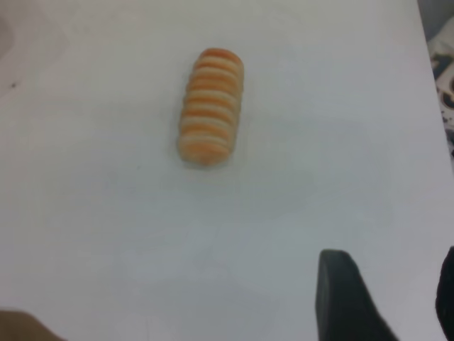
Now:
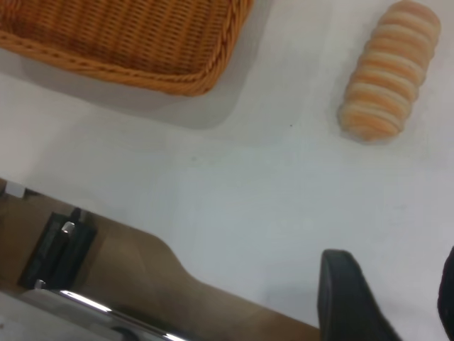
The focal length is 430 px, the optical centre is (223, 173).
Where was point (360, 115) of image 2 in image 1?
[193, 143]
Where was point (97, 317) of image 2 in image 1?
out of view
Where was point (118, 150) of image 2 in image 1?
out of view
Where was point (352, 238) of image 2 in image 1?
[215, 254]
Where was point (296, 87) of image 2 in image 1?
[136, 133]
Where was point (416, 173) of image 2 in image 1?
[255, 185]
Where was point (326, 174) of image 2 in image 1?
[179, 203]
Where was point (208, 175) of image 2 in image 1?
[63, 231]
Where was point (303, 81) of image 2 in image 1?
[140, 127]
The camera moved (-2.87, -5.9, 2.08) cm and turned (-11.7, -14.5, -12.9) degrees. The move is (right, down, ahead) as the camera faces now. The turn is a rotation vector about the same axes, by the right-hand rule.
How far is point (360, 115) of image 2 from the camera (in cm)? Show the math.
Same point in image 1: (193, 143)
Lens distortion: small
Without the rotation = (193, 143) rotated by (11.7, 14.5, 12.9) degrees = (321, 58)
Parallax in y = 58 - 115 = -57 px
Pixels from centre = 58 - 173 = -115 px
Depth = (focal length * move down - pixels from centre * move ahead) / parallax = (430 * (-5.9) - (-115) * 2.08) / (-57) = (-2537 - (-239.2)) / (-57) = -2297.8 / (-57) = 40.3 cm
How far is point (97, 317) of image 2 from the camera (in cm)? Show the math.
Same point in image 1: out of view, so can't triangulate
Depth by eye: about 88.6 cm
